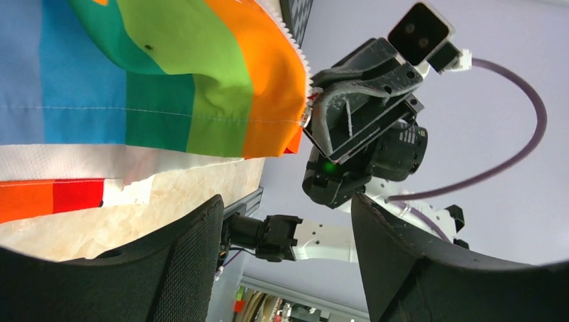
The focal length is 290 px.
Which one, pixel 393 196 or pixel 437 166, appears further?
pixel 437 166

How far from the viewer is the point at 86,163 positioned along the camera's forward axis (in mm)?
196

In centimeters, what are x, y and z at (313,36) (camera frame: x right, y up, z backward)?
(7.2, 36.9, -85.6)

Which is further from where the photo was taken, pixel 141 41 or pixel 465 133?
pixel 465 133

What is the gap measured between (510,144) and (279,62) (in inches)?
35.90

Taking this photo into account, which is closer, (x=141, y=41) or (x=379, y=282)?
(x=379, y=282)

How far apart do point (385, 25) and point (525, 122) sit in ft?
1.565

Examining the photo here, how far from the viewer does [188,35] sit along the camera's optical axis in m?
0.128

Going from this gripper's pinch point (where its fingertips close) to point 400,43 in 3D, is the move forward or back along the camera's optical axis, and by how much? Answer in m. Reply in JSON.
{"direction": "forward", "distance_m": 0.116}

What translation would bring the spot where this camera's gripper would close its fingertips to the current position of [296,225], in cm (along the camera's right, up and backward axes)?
(1.5, -10.5, -41.1)

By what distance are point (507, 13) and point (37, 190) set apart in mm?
1036

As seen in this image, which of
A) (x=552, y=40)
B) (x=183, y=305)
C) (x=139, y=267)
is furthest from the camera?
(x=552, y=40)

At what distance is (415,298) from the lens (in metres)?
0.074

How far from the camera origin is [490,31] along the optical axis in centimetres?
77.9

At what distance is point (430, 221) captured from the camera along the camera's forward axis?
406mm

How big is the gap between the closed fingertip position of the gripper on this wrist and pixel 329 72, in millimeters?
78

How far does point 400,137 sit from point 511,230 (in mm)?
738

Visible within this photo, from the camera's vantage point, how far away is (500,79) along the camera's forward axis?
79.9 centimetres

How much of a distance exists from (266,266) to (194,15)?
0.882m

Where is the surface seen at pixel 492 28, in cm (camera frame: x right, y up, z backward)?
(55.1, 36.0, -77.8)

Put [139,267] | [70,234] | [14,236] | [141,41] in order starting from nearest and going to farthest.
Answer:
[139,267] → [141,41] → [14,236] → [70,234]

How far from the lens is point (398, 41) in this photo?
26.6 cm

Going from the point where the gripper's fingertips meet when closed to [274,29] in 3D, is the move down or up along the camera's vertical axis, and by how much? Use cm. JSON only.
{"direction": "up", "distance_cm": 8.4}

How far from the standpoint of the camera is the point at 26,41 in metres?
0.134

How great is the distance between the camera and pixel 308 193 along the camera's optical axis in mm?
370

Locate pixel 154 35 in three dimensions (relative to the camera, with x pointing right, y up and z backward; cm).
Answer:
(-5.9, 5.5, -12.6)

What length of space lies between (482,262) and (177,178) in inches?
12.69
